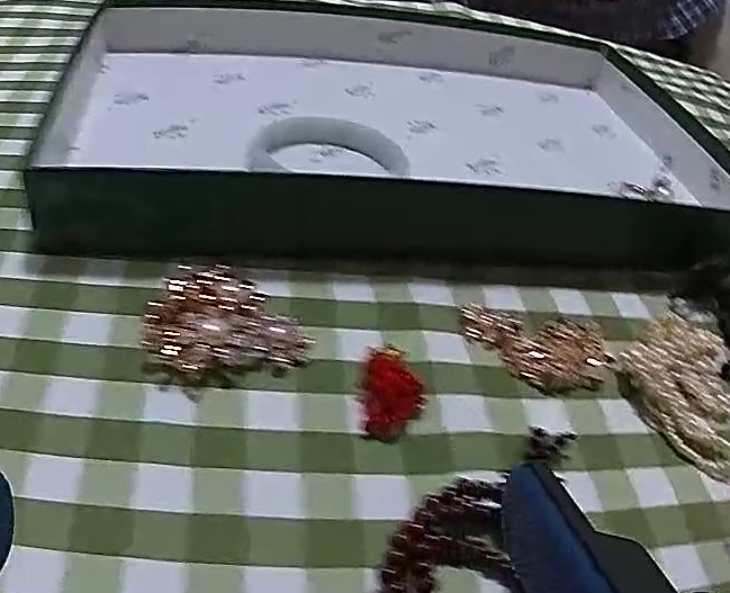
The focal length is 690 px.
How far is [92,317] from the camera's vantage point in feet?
0.690

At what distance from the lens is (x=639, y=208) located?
0.261m

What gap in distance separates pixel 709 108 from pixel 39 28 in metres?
0.499

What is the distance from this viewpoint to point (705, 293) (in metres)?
0.283

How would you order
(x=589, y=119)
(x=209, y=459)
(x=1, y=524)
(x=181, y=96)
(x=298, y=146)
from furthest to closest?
(x=589, y=119), (x=181, y=96), (x=298, y=146), (x=209, y=459), (x=1, y=524)

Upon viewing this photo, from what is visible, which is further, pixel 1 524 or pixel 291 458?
pixel 291 458

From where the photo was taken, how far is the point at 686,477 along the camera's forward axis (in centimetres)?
20.2

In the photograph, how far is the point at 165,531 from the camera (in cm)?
15.8

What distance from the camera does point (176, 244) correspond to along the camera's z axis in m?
0.240

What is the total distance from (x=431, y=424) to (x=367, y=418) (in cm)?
2.1

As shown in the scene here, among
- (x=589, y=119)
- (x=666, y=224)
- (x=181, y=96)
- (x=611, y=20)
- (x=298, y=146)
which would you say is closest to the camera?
(x=666, y=224)

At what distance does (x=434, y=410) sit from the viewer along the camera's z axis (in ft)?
0.678

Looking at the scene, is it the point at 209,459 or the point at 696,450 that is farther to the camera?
the point at 696,450

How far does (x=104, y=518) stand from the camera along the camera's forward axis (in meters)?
0.157

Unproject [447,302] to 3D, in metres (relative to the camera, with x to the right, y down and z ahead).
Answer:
(0.030, 0.002, 0.248)

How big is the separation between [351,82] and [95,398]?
0.262 m

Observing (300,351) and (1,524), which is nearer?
(1,524)

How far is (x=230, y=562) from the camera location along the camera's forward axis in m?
0.156

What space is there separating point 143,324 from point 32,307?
0.038 metres

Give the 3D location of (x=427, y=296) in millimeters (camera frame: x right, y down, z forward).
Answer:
(23, 0, 249)

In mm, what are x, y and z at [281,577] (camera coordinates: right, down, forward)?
(-18, 67, 156)

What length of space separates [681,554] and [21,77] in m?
0.385

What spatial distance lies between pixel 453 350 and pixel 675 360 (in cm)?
7.9
